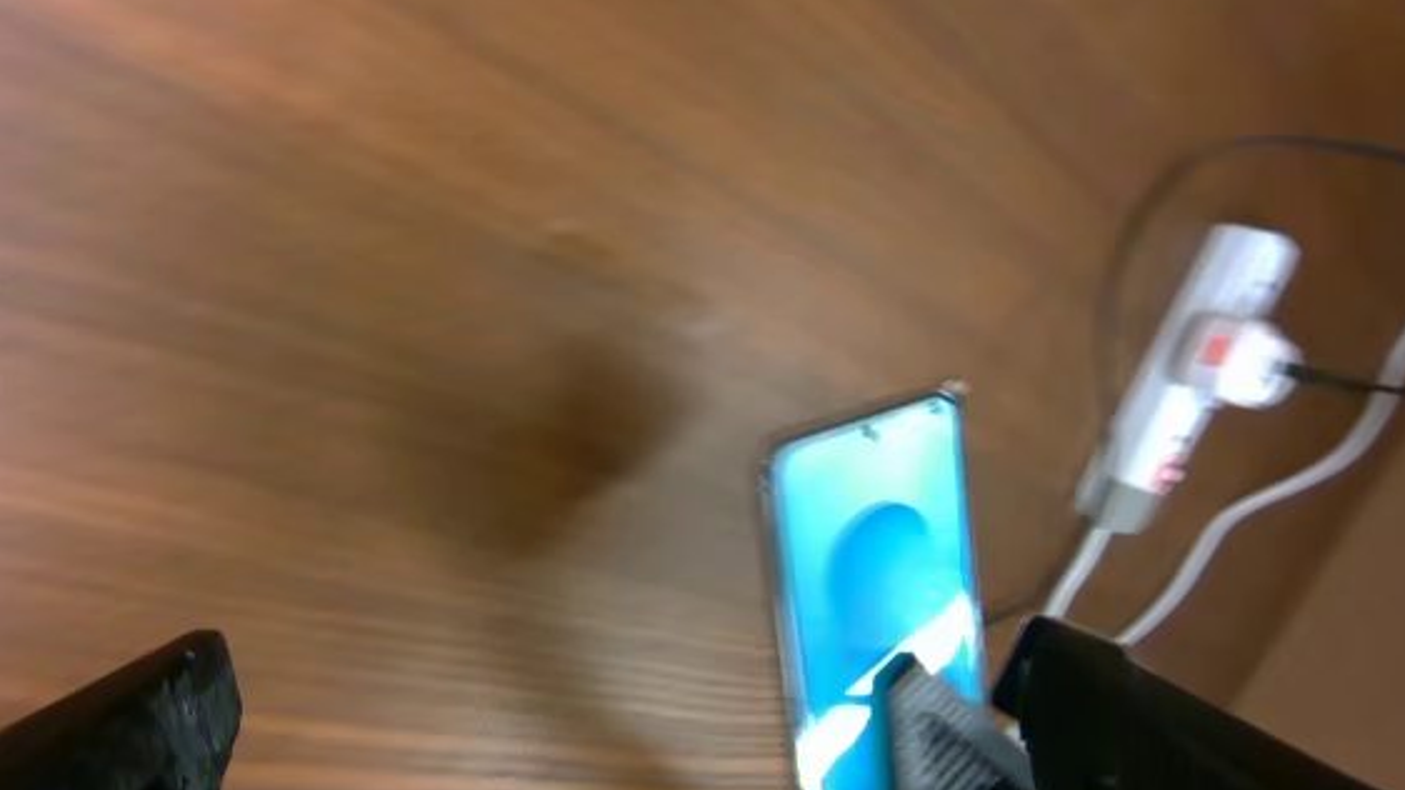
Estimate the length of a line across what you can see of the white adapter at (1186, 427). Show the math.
True size ≈ 20.3 cm
Edge pixels: (1133, 531), (1285, 238)
Size in pixels = √((1285 - 1133)² + (531 - 238)²) = 330 px
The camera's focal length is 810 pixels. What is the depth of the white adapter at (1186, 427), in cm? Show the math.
Distance from the camera = focal length · true size / size in pixels = 810 · 20.3 / 330 = 49.8 cm
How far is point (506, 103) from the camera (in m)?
0.288
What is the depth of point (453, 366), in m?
0.312
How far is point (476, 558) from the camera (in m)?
0.346
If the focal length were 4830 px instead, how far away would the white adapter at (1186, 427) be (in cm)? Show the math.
Distance from the camera = focal length · true size / size in pixels = 4830 · 20.3 / 330 = 297.1 cm
